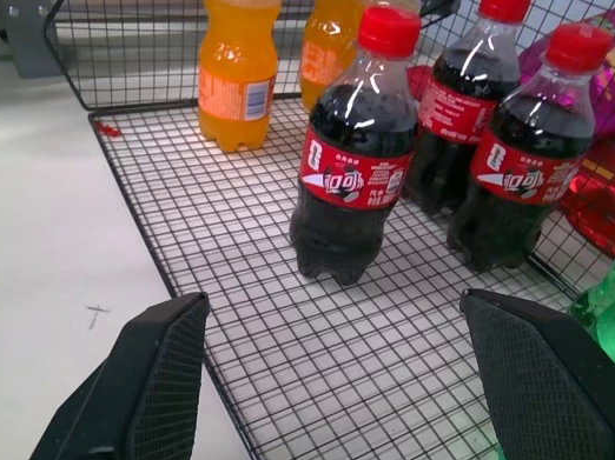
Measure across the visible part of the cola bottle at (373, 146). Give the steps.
Physical size ~ 5.9 cm
Edge pixels: (307, 131), (411, 156)
Size in the image = sqrt((411 - 307)**2 + (156 - 131)**2) = 107 px
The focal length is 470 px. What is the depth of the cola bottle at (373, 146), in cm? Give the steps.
Depth = focal length * physical size / size in the image = 470 * 5.9 / 107 = 25.9 cm
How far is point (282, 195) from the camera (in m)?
0.38
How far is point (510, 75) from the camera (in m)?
0.31
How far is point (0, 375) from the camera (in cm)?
22.9
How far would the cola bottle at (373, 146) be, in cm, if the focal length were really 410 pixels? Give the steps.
Depth = focal length * physical size / size in the image = 410 * 5.9 / 107 = 22.6 cm
